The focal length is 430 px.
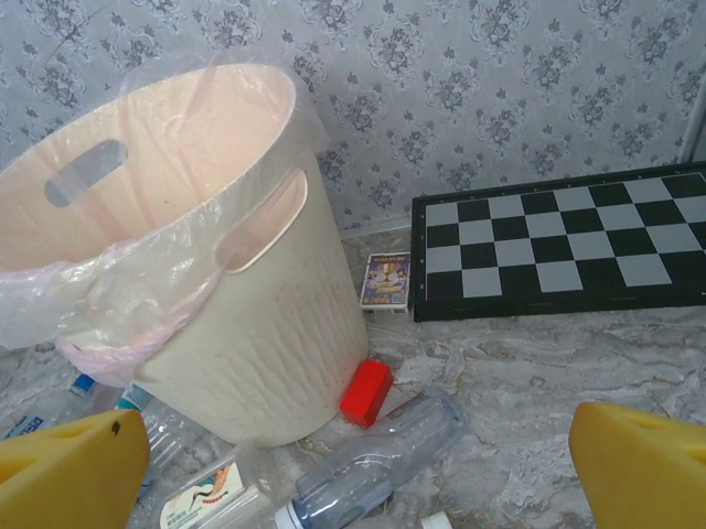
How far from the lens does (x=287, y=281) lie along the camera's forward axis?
0.309m

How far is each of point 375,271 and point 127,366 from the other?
0.326m

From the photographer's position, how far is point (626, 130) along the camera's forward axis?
1.847ft

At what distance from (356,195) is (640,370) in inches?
16.11

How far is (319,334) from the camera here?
1.205ft

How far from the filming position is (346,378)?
43.8 centimetres

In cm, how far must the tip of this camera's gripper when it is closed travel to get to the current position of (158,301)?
19.3

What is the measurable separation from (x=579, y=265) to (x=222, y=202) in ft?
1.248

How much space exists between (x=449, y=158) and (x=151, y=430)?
509mm

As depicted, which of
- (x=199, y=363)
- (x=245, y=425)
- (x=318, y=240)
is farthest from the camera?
(x=245, y=425)

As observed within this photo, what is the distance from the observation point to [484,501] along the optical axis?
364 mm

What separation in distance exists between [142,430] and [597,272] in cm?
46.0

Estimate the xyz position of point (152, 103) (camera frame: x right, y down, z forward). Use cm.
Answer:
(-19.6, -15.7, 41.5)

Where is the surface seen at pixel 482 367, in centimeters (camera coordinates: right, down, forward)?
(13.3, 10.7, 44.7)

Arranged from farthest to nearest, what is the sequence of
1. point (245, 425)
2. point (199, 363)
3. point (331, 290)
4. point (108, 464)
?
1. point (245, 425)
2. point (331, 290)
3. point (199, 363)
4. point (108, 464)

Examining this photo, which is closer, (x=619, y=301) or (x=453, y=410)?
(x=453, y=410)

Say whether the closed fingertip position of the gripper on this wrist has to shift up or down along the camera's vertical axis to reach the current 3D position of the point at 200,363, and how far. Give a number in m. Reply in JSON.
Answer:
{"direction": "down", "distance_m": 0.035}

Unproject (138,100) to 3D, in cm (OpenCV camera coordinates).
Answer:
(-20.7, -15.8, 41.0)

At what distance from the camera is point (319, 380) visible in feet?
1.303

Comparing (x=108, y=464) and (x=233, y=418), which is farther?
(x=233, y=418)

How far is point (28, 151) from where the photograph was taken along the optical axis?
0.367 m

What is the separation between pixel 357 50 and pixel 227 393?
0.394 meters

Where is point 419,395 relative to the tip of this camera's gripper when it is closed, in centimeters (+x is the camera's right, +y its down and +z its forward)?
(5.9, 8.4, 30.0)

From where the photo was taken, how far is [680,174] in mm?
502

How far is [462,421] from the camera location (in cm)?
38.0

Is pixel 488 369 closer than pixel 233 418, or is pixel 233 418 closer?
pixel 233 418

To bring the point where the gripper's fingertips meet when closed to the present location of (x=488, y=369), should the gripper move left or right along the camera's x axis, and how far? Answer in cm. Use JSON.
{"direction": "right", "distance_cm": 13.7}
